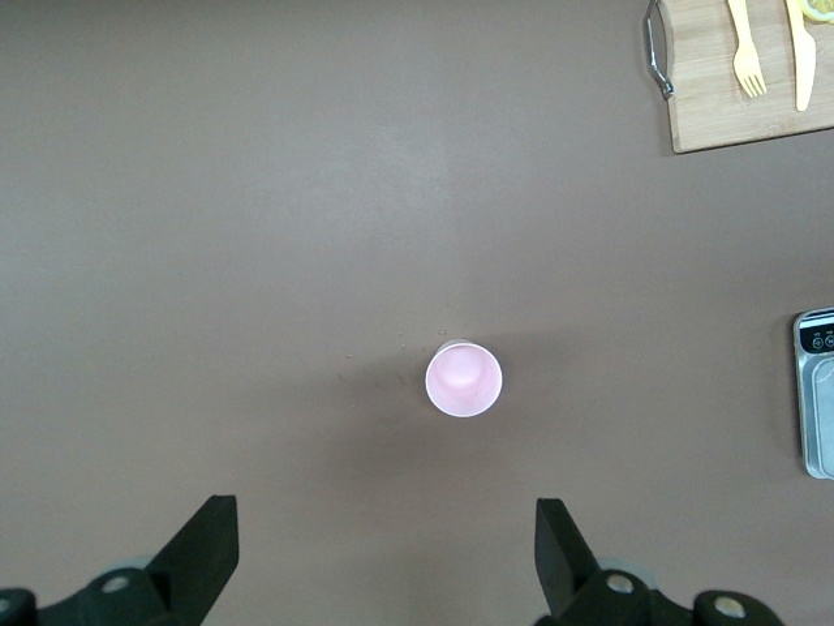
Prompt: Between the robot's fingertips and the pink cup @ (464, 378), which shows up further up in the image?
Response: The pink cup @ (464, 378).

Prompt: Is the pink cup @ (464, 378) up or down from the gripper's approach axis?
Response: Down.

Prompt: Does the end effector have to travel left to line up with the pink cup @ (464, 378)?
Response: No.

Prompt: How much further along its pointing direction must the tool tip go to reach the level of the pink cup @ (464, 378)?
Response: About 0.420 m.

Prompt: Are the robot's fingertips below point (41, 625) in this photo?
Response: No.

